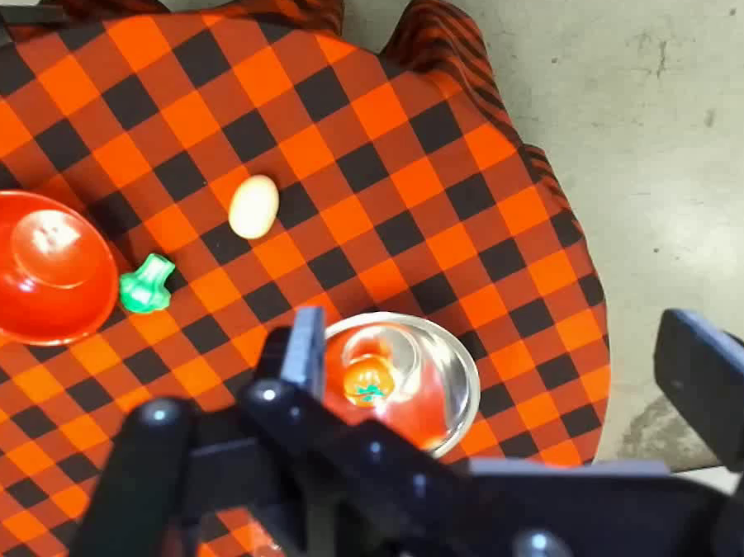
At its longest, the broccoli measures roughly 0.058 m.
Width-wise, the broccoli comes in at 0.041 m.
